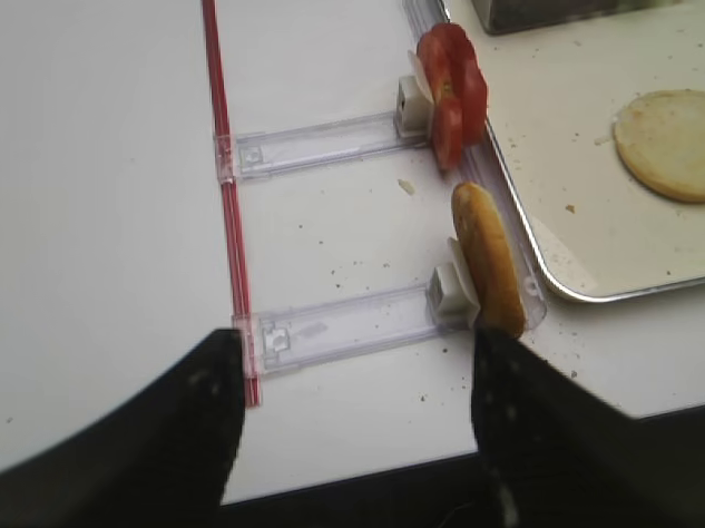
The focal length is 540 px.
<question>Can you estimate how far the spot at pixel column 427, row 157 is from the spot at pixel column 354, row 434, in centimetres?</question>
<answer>19.5 centimetres</answer>
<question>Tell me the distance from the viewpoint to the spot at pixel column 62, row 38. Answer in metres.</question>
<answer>0.450 metres</answer>
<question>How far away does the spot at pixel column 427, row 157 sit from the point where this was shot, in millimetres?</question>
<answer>387 millimetres</answer>
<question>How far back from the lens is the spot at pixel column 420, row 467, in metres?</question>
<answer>0.310 metres</answer>
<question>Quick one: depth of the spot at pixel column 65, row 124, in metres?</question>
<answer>0.413 metres</answer>
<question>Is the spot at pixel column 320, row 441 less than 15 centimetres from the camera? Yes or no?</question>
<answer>No</answer>
